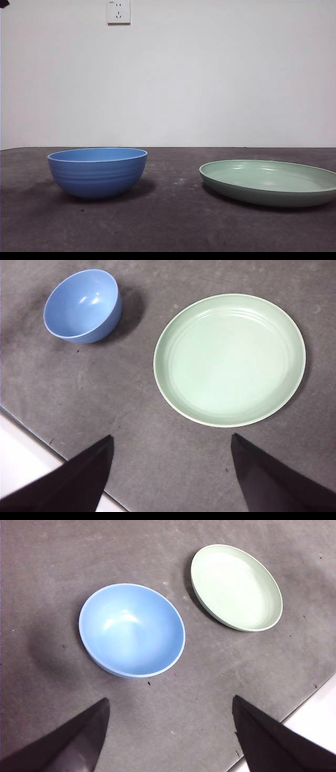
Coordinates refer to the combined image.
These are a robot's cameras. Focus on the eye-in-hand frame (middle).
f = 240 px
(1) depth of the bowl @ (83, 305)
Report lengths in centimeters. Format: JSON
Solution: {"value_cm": 45.1}
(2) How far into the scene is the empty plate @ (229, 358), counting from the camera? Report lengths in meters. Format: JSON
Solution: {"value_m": 0.346}
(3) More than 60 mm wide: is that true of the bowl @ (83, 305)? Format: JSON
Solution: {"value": true}
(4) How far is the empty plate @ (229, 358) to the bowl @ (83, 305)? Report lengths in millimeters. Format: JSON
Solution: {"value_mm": 295}
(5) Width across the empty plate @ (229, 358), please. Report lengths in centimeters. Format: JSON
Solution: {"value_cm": 20.3}
